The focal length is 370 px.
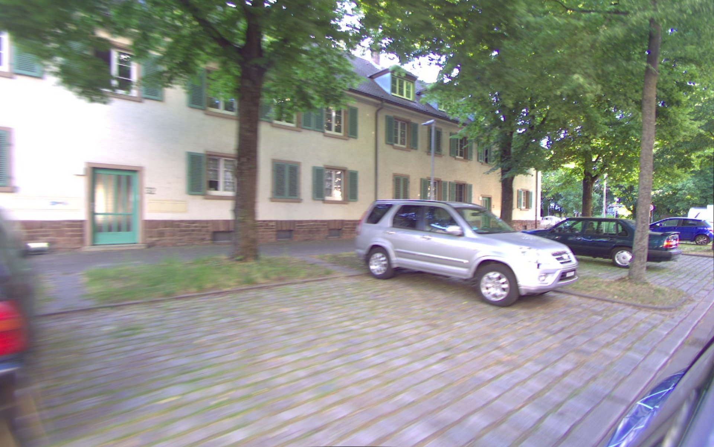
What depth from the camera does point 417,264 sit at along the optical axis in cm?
713

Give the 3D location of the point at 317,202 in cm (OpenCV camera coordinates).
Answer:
(-148, -68, 1554)

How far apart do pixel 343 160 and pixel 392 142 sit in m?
3.32

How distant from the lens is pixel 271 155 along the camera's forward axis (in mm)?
14145

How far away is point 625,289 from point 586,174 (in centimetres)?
1934

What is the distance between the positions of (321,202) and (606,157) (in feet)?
53.0

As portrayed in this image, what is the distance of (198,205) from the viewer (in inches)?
491

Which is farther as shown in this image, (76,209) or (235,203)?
(76,209)

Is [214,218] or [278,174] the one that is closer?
[214,218]

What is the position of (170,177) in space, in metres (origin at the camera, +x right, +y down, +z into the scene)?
(-5.84, -1.29, 11.84)

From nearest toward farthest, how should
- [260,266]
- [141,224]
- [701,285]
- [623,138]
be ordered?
[260,266] < [701,285] < [141,224] < [623,138]

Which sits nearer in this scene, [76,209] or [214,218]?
[76,209]

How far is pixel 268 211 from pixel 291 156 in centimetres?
234

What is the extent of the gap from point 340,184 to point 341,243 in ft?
11.8

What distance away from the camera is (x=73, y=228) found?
33.5 feet

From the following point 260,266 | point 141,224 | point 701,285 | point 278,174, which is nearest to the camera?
point 260,266

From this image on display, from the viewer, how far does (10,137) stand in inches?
370

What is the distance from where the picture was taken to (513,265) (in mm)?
5791

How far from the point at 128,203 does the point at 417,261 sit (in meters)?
9.14

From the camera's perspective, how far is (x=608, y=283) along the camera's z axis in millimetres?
7310

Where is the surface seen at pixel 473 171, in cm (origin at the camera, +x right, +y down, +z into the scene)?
(764, -289, 2325)

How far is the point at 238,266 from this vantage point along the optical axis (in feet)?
25.3

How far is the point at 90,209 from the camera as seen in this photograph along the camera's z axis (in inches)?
414
